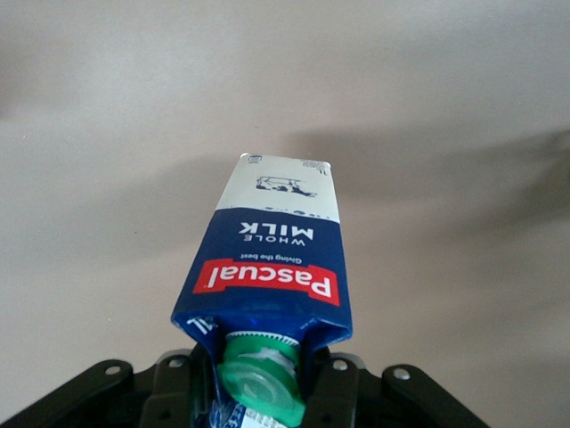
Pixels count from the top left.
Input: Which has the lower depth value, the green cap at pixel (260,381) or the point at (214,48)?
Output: The green cap at pixel (260,381)
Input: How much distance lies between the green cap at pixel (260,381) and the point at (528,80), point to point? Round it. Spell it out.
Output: Forty-two centimetres
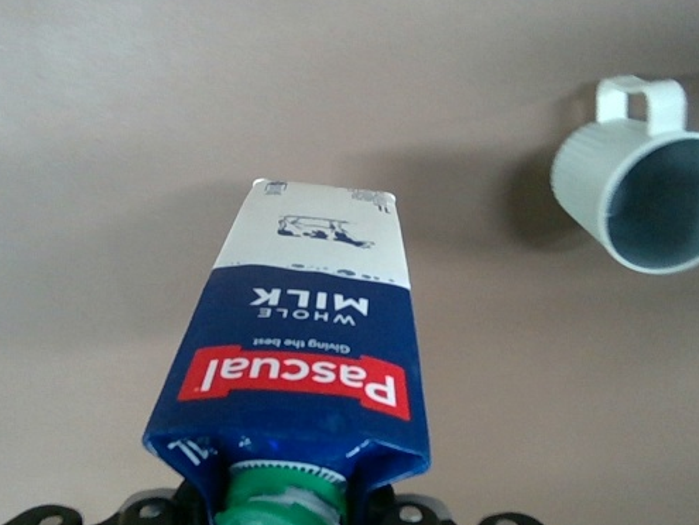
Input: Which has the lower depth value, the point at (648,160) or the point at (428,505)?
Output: The point at (428,505)
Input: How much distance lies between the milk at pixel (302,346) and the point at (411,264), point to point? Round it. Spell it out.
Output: Thirty centimetres
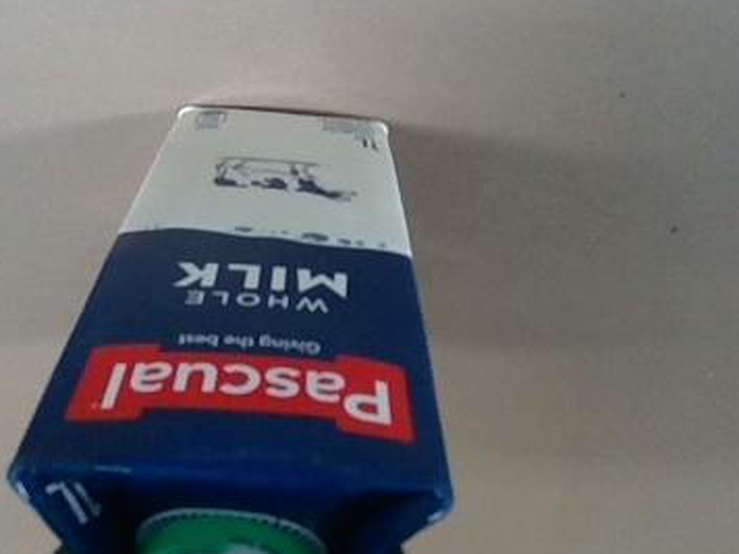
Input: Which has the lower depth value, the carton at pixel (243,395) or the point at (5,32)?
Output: The carton at pixel (243,395)
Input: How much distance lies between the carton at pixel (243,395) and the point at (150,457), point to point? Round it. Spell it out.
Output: Two centimetres
